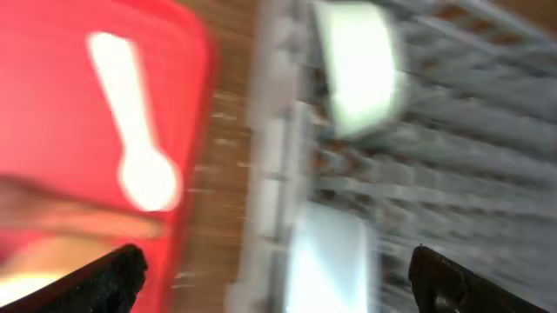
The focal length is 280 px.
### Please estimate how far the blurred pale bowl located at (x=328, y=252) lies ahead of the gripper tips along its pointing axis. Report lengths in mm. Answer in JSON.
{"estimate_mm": 71}

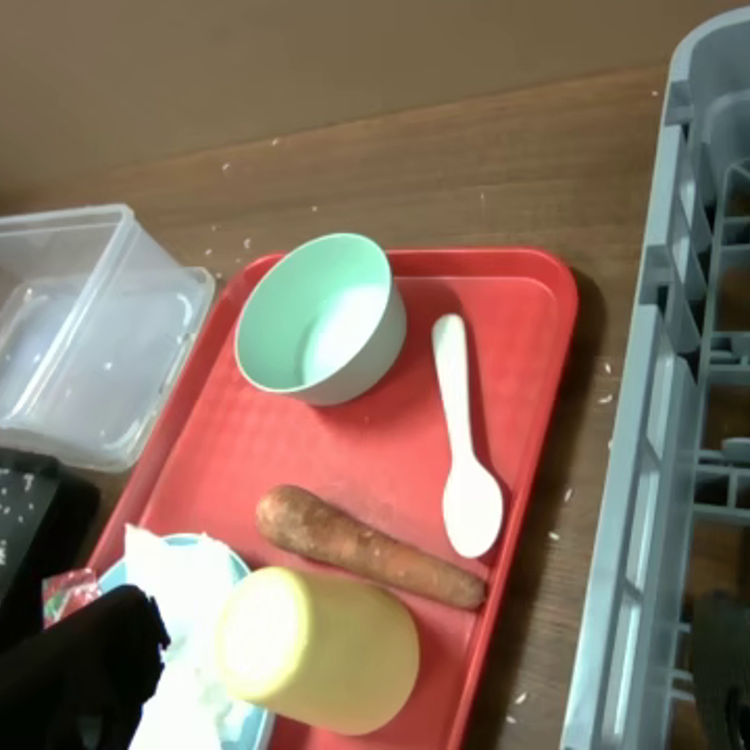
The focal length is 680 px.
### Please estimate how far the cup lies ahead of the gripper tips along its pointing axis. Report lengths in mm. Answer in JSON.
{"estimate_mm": 135}

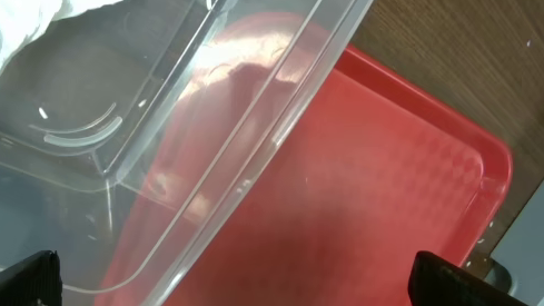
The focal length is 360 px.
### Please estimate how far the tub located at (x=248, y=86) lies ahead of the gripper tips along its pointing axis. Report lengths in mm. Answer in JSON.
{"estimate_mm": 130}

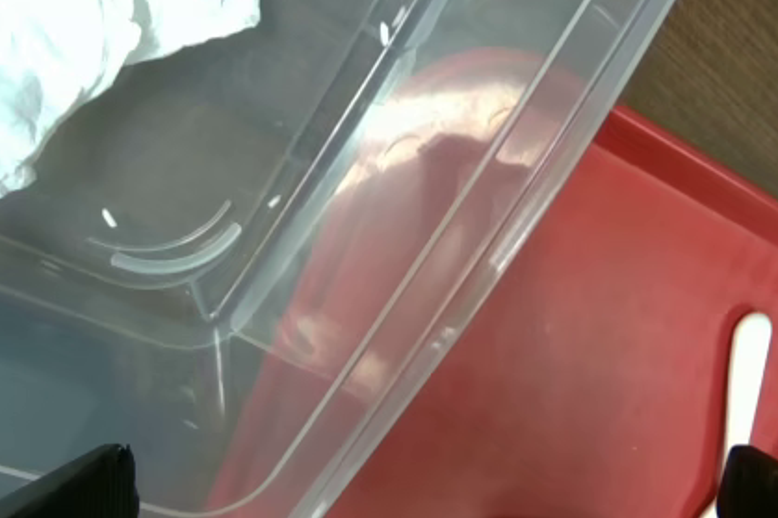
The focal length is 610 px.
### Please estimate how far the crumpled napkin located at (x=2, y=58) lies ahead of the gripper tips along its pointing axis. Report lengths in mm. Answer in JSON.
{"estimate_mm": 67}

